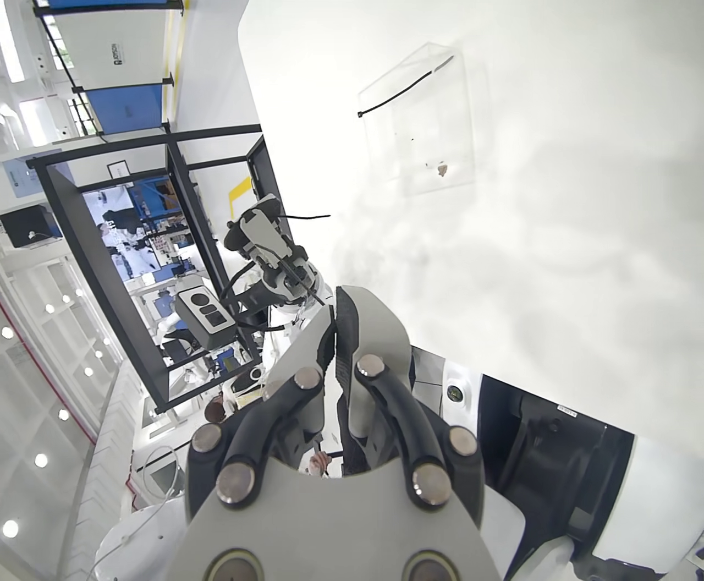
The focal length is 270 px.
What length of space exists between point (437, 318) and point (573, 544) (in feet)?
2.284

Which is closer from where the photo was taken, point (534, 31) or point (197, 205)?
point (534, 31)

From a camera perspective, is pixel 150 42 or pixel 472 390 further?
pixel 150 42

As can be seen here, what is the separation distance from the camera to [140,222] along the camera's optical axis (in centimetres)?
334.2

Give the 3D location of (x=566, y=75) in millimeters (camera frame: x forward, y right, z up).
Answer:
(167, 155, 148)

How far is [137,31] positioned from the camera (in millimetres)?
2169

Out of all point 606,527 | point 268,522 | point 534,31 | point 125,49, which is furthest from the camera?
point 125,49

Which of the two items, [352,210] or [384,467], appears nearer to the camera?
[384,467]

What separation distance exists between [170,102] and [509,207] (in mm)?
4350

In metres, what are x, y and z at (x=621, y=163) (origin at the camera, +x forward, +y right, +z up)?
(0.162, 0.187, 0.083)

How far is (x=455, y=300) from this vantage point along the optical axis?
1.059 feet

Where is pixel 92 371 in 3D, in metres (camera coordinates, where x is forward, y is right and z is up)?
(3.984, -3.974, -1.343)

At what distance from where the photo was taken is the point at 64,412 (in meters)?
3.299

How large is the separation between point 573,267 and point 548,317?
5.5cm

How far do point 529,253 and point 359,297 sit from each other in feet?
0.684

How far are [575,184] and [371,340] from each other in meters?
0.213

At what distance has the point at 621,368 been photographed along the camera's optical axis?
0.662 ft

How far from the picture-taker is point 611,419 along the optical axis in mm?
220

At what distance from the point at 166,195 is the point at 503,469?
4.220 m

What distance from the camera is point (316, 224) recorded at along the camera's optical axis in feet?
1.712

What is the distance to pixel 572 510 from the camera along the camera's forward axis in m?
0.555

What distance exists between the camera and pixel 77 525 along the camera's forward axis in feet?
7.873

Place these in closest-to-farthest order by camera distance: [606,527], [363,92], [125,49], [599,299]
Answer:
[599,299] → [363,92] → [606,527] → [125,49]
